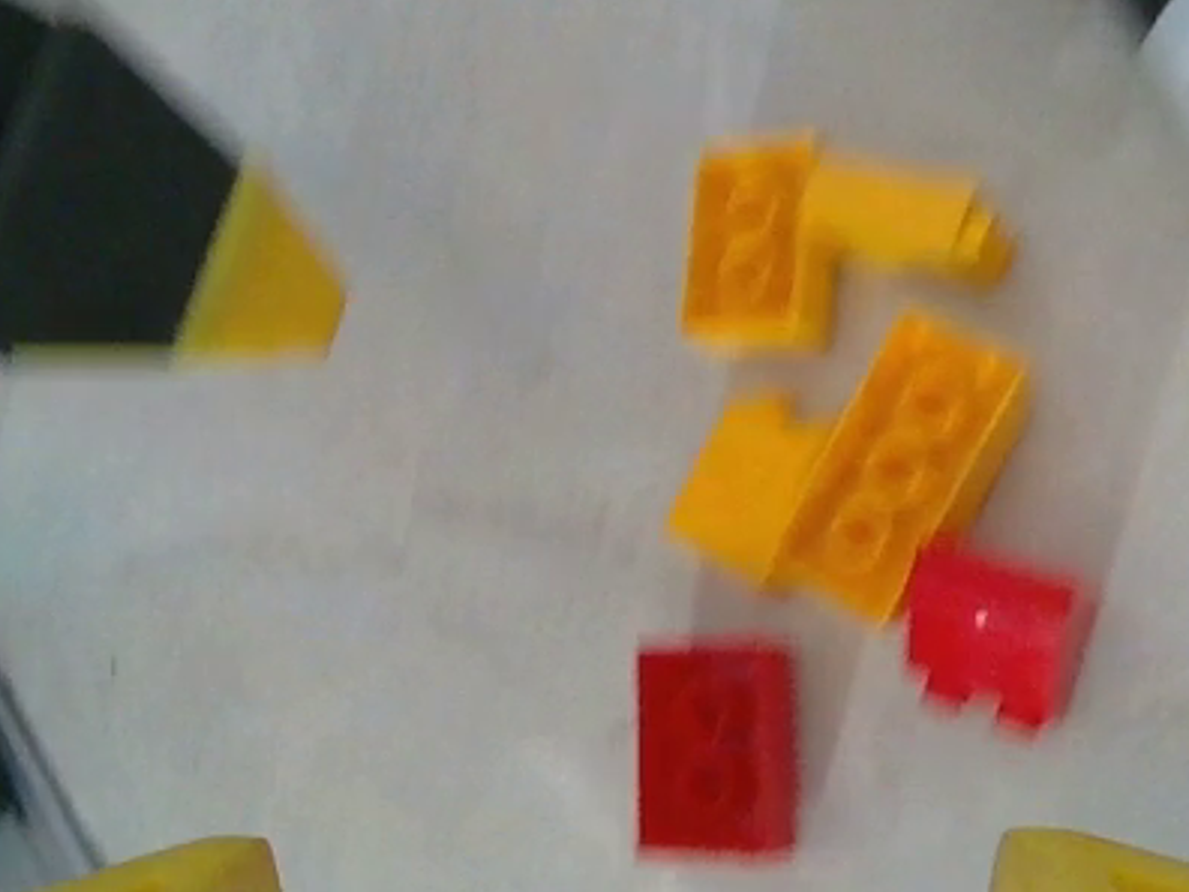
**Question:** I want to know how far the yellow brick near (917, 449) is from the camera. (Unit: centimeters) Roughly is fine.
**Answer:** 26 cm, roughly.

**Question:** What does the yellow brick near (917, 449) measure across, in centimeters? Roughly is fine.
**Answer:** About 3 cm.

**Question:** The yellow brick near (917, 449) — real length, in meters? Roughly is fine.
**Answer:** Probably 0.06 m.

